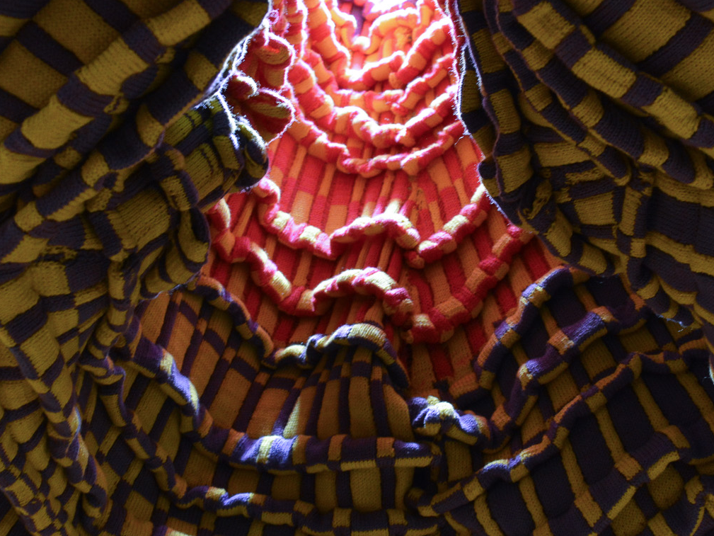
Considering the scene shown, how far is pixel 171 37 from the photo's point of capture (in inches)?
16.6

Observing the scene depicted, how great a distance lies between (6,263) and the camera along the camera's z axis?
0.50 m

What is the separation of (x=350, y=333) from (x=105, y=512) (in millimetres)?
236

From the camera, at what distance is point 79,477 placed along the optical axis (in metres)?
0.61

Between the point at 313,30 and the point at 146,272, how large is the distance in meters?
0.49

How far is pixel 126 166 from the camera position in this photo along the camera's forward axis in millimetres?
470

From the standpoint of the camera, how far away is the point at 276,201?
2.87 ft

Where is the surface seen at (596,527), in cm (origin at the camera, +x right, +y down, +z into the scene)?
(16, 18, 61)

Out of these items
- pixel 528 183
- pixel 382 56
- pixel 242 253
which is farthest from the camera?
pixel 382 56

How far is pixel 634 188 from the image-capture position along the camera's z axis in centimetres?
51

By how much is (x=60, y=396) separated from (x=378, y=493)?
0.84 feet

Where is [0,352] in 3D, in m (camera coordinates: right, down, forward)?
(-0.20, 0.05, 0.54)

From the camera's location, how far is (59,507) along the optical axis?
0.60 metres

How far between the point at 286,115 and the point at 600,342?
0.96 ft

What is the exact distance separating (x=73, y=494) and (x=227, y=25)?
34cm

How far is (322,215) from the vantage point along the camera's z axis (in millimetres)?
926

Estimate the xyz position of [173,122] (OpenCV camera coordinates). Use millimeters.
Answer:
(-103, -83, 531)

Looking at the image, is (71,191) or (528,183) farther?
(528,183)

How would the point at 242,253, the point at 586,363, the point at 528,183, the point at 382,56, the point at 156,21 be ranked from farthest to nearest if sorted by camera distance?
1. the point at 382,56
2. the point at 242,253
3. the point at 586,363
4. the point at 528,183
5. the point at 156,21

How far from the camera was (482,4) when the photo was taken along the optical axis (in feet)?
1.62

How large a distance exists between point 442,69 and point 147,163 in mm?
501

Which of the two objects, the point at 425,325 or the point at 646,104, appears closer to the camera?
the point at 646,104

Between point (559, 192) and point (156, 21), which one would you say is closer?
point (156, 21)
